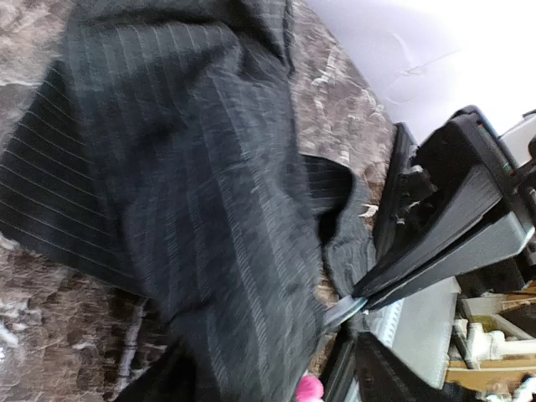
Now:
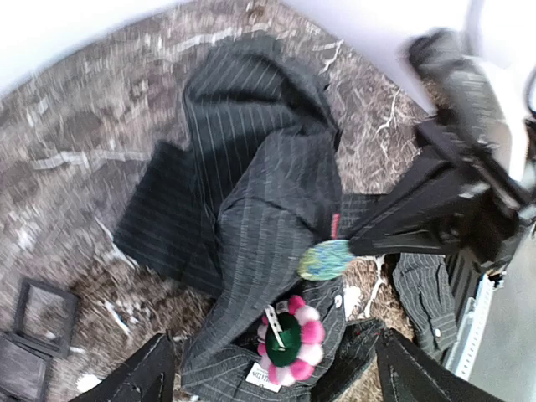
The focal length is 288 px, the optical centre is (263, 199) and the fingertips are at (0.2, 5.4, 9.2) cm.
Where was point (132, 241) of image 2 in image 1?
[6, 210]
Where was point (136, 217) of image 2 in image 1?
[14, 172]
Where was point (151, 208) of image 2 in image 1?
[33, 161]
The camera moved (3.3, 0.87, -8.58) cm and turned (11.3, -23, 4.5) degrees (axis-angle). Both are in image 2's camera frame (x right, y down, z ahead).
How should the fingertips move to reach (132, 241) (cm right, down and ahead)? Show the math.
Match in image 1: (6, 210)
Lens distortion: too large to triangulate
Estimated depth ≈ 28.0 cm
Right of the camera ≈ -13.8 cm
Down from the camera ≈ 4.4 cm
Offset = (right, down, depth) − fingertips = (-13.8, 4.4, 28.0) − (0.2, 5.4, 9.2) = (-14.0, -1.0, 18.8) cm
Is that point where the fingertips would close? no
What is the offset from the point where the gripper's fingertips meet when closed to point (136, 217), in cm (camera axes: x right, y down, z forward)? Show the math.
Match in image 1: (14, 172)
Lens distortion: too large to triangulate
Estimated depth ≈ 29.1 cm
Right of the camera ≈ -13.7 cm
Down from the camera ≈ 1.9 cm
Offset = (right, down, depth) − fingertips = (-13.7, 1.9, 29.1) − (0.2, 5.4, 9.2) = (-13.9, -3.5, 19.9) cm
Is that point where the fingertips would close? no
